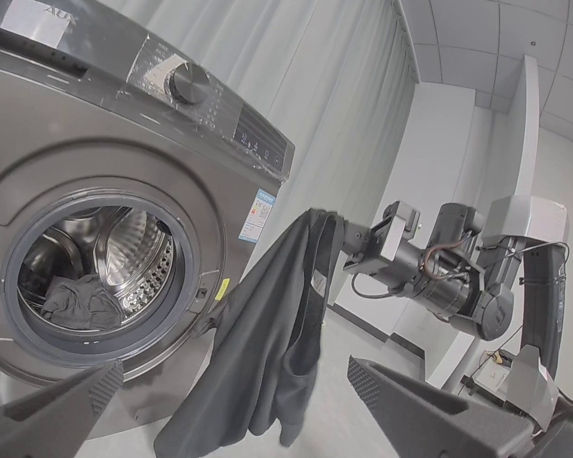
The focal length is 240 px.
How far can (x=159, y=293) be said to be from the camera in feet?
1.456

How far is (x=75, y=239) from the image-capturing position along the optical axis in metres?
0.425

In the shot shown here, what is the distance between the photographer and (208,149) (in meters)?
0.346

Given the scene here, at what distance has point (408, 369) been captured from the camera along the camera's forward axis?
186.2 centimetres

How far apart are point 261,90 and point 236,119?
671mm

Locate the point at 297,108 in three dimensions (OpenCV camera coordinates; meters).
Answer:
(0.073, -0.580, 1.103)

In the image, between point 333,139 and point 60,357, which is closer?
point 60,357

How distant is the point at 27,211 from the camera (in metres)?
0.175

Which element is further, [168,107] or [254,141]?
[254,141]

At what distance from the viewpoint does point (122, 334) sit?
375mm

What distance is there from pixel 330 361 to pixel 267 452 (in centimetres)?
91.4

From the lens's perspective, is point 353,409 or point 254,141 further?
point 353,409

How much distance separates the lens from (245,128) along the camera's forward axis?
390 mm

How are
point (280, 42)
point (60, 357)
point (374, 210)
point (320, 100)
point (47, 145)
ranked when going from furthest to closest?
point (374, 210) → point (320, 100) → point (280, 42) → point (60, 357) → point (47, 145)

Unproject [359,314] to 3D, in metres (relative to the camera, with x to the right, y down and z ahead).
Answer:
(0.813, 0.908, 2.507)

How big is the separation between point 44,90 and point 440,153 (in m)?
2.997

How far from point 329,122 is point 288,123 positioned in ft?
1.216

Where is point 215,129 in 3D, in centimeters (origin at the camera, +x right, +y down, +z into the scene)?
(-10.2, -15.2, 33.7)

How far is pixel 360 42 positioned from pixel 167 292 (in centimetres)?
181.8

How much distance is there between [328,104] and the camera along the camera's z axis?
1.288m

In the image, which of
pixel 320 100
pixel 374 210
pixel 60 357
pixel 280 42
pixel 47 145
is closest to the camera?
pixel 47 145

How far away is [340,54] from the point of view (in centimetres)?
123.4

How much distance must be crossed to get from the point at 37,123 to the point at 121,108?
99mm
